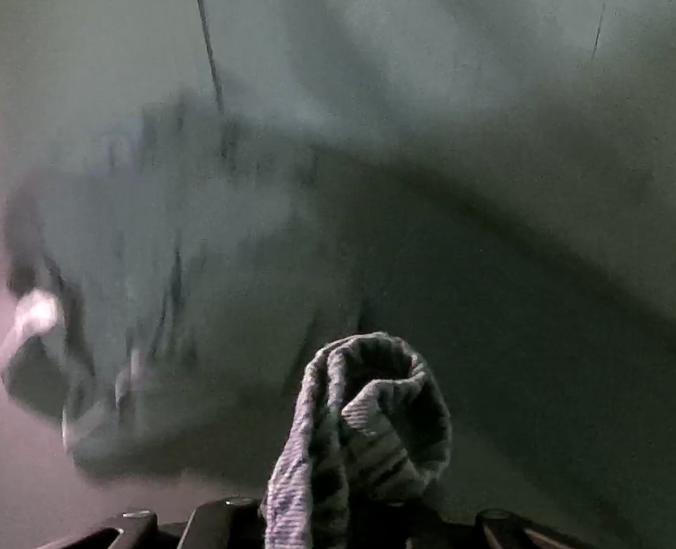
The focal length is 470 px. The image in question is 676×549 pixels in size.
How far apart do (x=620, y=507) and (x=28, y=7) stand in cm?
86.5

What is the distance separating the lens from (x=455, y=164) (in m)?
0.544

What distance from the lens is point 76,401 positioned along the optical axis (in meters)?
0.334

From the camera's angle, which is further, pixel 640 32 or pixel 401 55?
pixel 401 55

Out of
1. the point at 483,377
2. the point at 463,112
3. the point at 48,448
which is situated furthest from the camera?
the point at 463,112

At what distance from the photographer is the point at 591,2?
0.338 meters

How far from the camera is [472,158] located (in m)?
0.524

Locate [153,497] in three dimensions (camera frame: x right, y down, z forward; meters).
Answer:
(-0.133, 0.156, 0.288)

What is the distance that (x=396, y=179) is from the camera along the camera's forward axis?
23.33 inches

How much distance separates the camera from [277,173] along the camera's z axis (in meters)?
0.491

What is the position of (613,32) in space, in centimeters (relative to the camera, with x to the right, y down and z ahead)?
(25.7, -24.2, 34.3)

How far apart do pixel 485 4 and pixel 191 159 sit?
33.4cm

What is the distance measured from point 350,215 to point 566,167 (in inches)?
9.72

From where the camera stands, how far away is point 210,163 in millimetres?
443

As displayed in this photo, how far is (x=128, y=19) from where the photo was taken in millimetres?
572

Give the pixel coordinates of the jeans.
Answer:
(368, 417)

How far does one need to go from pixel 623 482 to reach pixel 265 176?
0.449 m

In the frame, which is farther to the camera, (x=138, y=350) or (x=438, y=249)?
(x=438, y=249)

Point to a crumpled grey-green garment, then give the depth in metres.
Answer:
[167, 305], 0.372 metres
